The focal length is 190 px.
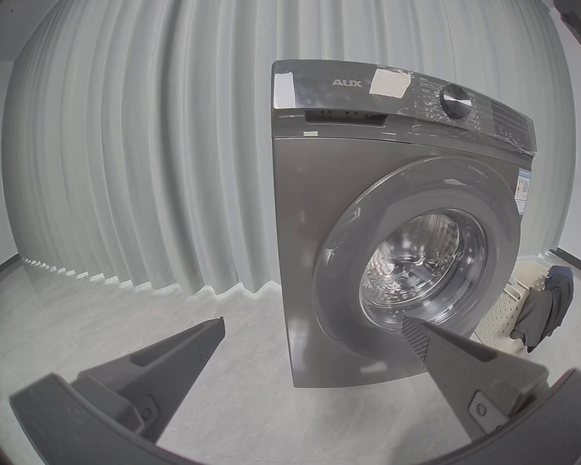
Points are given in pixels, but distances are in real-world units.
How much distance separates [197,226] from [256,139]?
0.48 meters

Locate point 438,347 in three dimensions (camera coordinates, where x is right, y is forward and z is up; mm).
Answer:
(63, 60, -51)

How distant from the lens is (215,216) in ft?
2.91

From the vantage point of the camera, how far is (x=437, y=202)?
259 mm

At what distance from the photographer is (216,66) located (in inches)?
24.52

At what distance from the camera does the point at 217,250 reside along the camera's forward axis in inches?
36.99

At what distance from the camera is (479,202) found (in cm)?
24.2

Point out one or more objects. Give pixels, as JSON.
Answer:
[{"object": "round screw", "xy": [479, 409]}]

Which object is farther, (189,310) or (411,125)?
(189,310)

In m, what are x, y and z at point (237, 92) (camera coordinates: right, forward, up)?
(-0.228, 0.655, 0.566)

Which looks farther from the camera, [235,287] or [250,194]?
[235,287]

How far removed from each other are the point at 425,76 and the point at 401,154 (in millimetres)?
147

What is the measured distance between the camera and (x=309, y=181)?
0.28 meters

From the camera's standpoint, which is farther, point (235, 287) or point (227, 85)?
point (235, 287)

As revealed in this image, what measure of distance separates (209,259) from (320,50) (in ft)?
3.52

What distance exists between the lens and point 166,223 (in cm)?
84.7

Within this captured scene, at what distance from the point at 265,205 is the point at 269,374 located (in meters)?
0.68

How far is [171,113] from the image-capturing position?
69.7 centimetres
